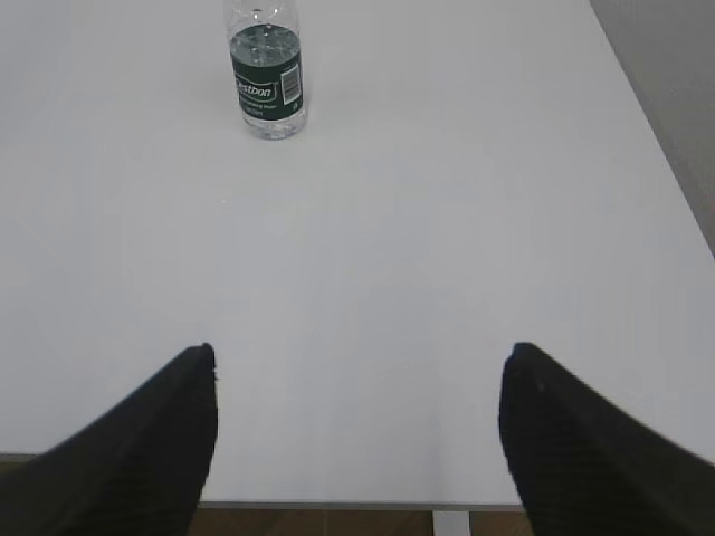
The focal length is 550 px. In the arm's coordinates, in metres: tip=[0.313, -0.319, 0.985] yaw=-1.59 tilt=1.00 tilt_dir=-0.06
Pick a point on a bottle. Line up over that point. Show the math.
Bottle: at (264, 41)
Where the gripper would land: (326, 512)
Error right in the image ≈ -0.053 m
Error up in the image ≈ 0.317 m
Image right, in the arm's axes = (cos(yaw), sin(yaw)) = (cos(-1.59), sin(-1.59)) = (-0.019, -1.000)
Image up, in the arm's axes = (-sin(yaw), cos(yaw)) = (1.000, -0.019)
Move = error right × image right + error up × image up = -0.053 × (-0.019, -1.000) + 0.317 × (1.000, -0.019) = (0.318, 0.047) m
Target = tip + move = (0.313, -0.319) + (0.318, 0.047) = (0.631, -0.272) m
Distance to move = √(0.318² + 0.047²) = 0.321 m
Lined up before the move (within 0.02 m)? 0.321 ≥ 0.02, so no
